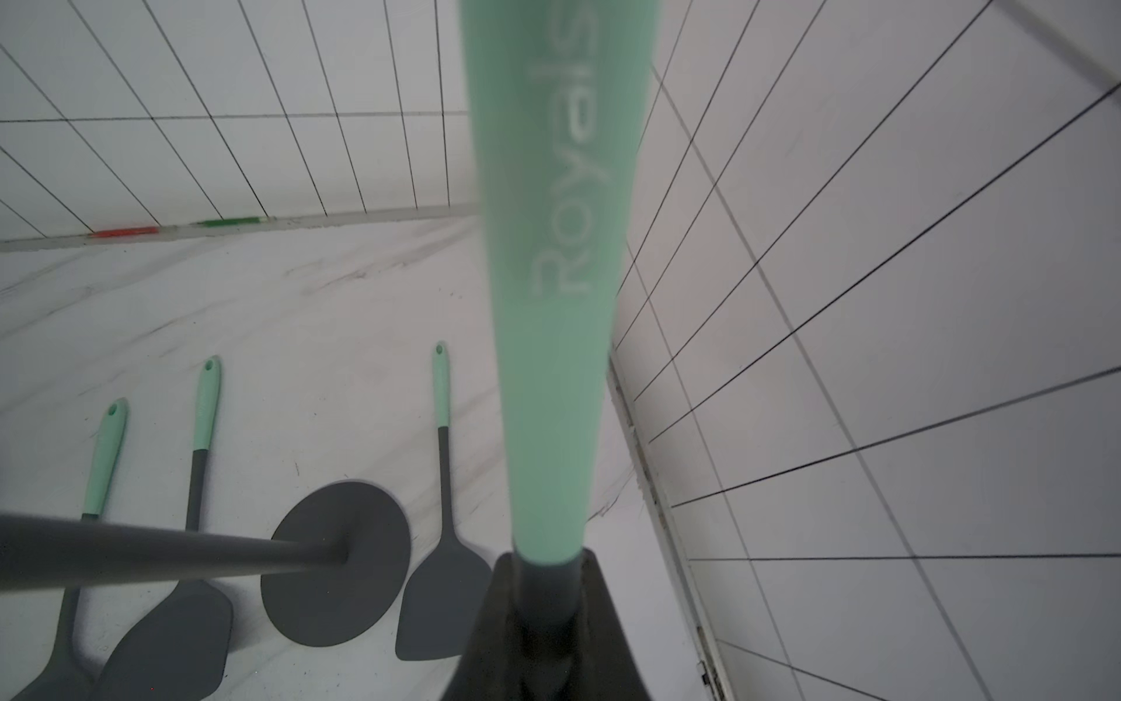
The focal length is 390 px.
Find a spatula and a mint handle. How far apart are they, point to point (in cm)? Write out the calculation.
Spatula: at (445, 587), depth ≈ 39.2 cm
Mint handle: at (212, 368), depth ≈ 45.7 cm
Offset in the image plane ≈ 35.3 cm
Depth offset = 45.7 − 39.2 = 6.5 cm
Total distance = √(offset in the image plane² + depth offset²) = √(35.3² + 6.5²) = 35.9 cm
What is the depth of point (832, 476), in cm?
26.1
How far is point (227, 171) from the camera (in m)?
0.50
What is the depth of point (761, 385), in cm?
32.1
